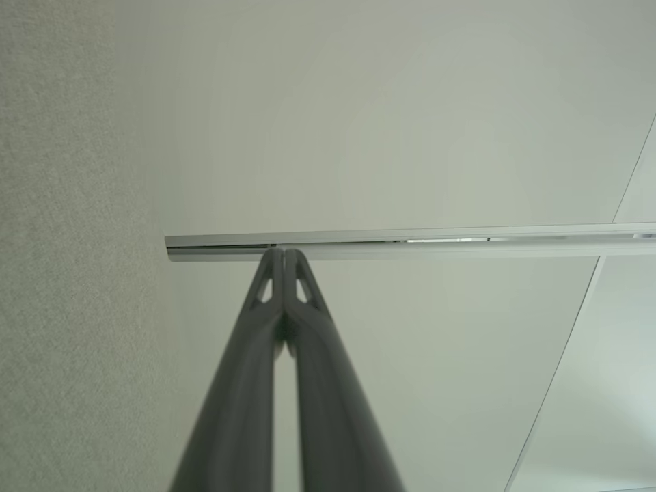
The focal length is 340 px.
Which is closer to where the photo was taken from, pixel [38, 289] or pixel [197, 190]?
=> Of the two, pixel [38, 289] and pixel [197, 190], the one nearest the camera is pixel [38, 289].
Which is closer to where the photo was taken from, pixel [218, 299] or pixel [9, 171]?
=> Of the two, pixel [218, 299] and pixel [9, 171], the one nearest the camera is pixel [9, 171].
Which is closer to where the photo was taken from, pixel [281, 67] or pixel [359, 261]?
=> Of the two, pixel [281, 67] and pixel [359, 261], the one nearest the camera is pixel [281, 67].
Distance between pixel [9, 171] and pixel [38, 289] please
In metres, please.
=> Measured point to point, pixel [9, 171] and pixel [38, 289] are 0.07 m apart.
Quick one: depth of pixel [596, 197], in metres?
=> The distance between the lens and pixel [596, 197] is 0.75 m.
